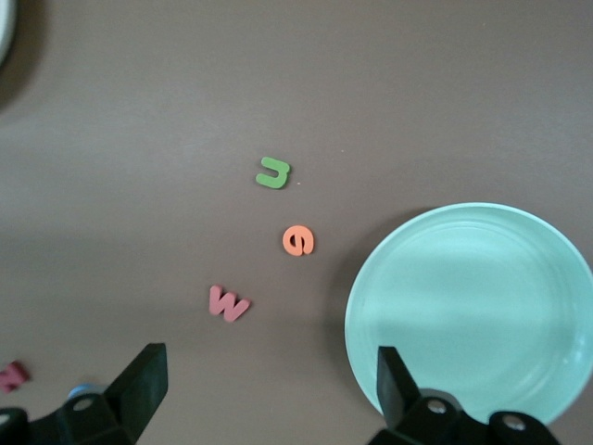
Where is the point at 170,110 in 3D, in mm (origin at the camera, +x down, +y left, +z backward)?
(-97, 110, -305)

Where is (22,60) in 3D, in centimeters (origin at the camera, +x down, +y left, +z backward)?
(-14.2, 24.0, -30.9)

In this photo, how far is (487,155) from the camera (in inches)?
11.54

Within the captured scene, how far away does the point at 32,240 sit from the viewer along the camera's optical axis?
32.2 cm

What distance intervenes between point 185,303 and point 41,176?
0.172m

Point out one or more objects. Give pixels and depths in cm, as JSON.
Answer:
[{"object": "plate", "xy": [473, 306], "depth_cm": 29.9}]

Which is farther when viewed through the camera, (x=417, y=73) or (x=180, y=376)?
(x=180, y=376)

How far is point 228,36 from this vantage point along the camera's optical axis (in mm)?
297

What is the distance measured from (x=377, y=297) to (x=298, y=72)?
19.8 centimetres

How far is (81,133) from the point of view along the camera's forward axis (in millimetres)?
311

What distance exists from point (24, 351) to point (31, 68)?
25.7 cm

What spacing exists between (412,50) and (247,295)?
24.7 cm

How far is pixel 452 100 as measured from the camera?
291mm

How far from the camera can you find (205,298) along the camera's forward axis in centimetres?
31.7

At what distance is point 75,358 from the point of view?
32.9 cm

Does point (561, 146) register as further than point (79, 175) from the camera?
No

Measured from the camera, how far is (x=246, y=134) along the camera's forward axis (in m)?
0.303
